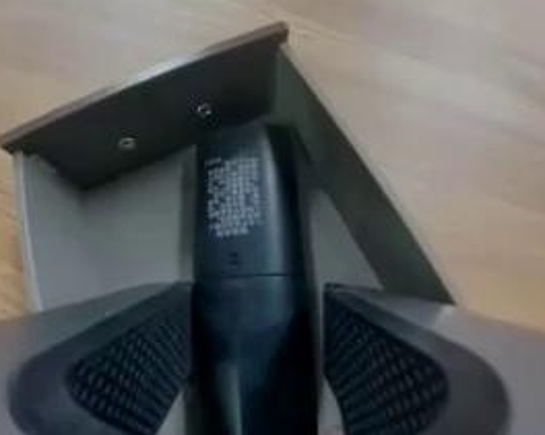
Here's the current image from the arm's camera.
Input: How far into the scene is the spot at pixel x=327, y=145, counting from the camera?
Output: Roughly 4.3 inches
Input: Figure out whether the spot at pixel x=285, y=400 or the spot at pixel x=145, y=281 is nearer the camera.
Output: The spot at pixel x=285, y=400
Input: Who is nearer to the camera, the spot at pixel x=496, y=114 or the spot at pixel x=263, y=198?
Output: The spot at pixel x=263, y=198
Input: Depth estimate for the spot at pixel x=488, y=130, please.
Output: Roughly 5.9 inches
Input: Compute the depth of the spot at pixel x=279, y=149 in camera coordinates.
Output: Roughly 4.5 inches
Input: Could you tell me how far apart the spot at pixel x=327, y=145 and the spot at pixel x=285, y=400 really are?
Output: Roughly 3.5 inches
